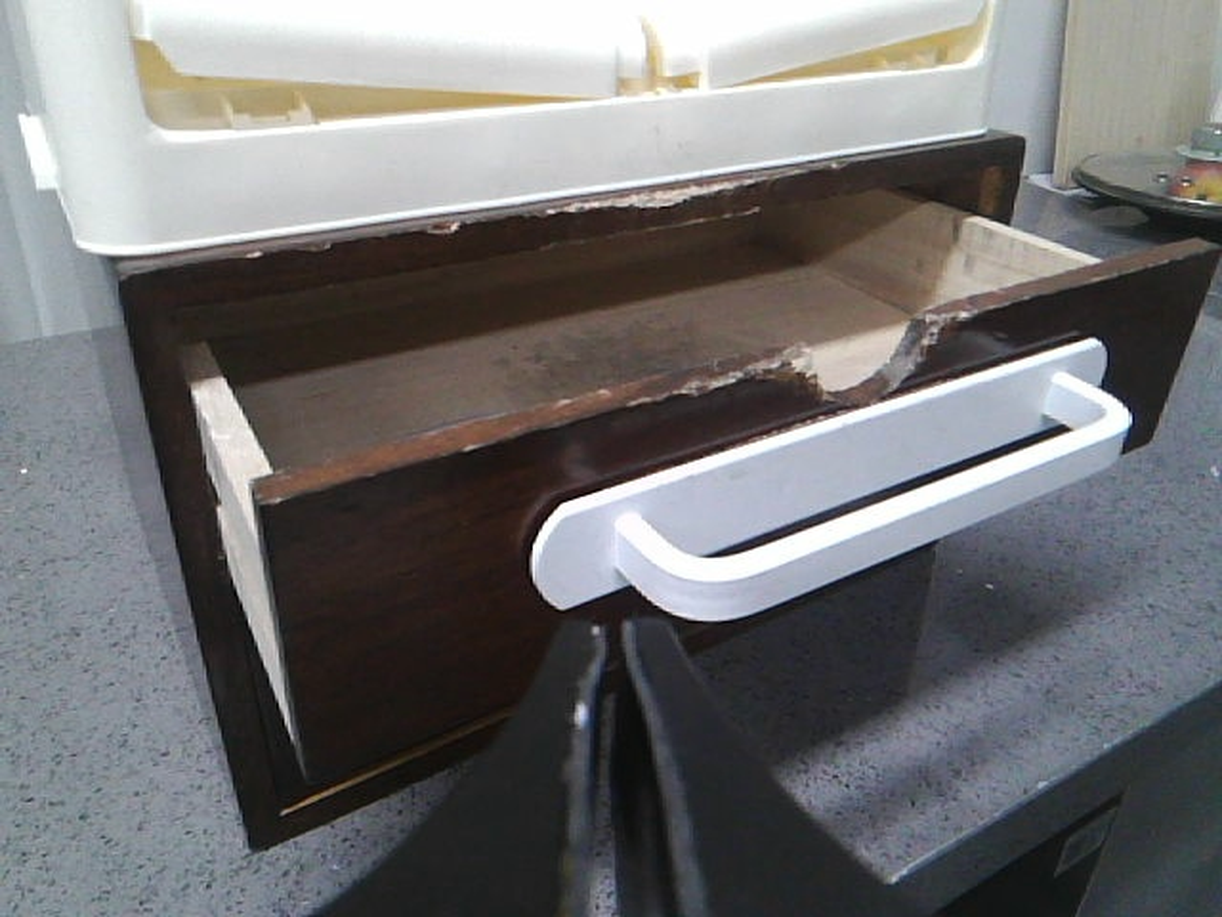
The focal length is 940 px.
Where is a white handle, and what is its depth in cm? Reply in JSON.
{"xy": [715, 501], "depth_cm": 22.7}
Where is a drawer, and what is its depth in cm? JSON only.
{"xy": [375, 597], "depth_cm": 19.2}
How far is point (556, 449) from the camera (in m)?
0.203
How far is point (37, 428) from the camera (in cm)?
54.3
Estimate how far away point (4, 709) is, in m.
0.360
